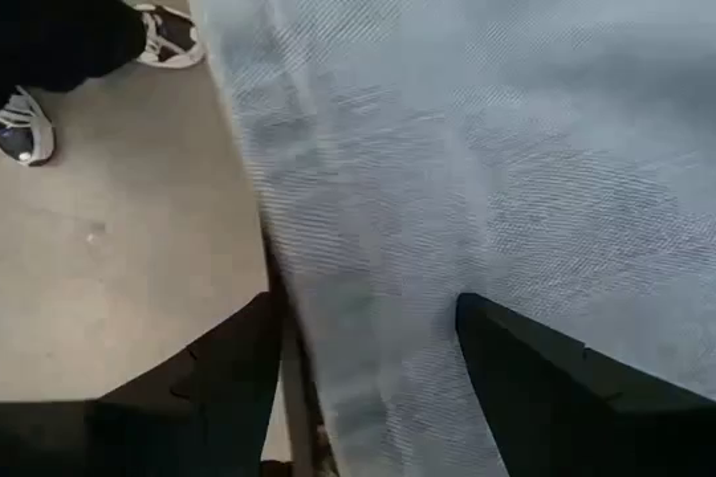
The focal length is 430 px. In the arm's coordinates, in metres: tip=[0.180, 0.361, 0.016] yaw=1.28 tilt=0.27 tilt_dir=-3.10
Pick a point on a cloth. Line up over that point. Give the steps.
Cloth: pixel (501, 146)
Where the gripper would land: (375, 311)
Error right in the picture ≈ 0.033 m
Error up in the picture ≈ 0.042 m
Picture right, in the arm's axes = (cos(yaw), sin(yaw)) = (cos(1.28), sin(1.28)) = (0.287, 0.958)
Picture up, in the arm's axes = (-sin(yaw), cos(yaw)) = (-0.958, 0.287)
Move = error right × picture right + error up × picture up = 0.033 × (0.287, 0.958) + 0.042 × (-0.958, 0.287) = (-0.031, 0.044) m
Target = tip + move = (0.180, 0.361) + (-0.031, 0.044) = (0.149, 0.405) m
Length of the move = √((-0.031)² + 0.044²) = 0.054 m
Lined up before moving (within 0.02 m)? 0.054 ≥ 0.02, so no
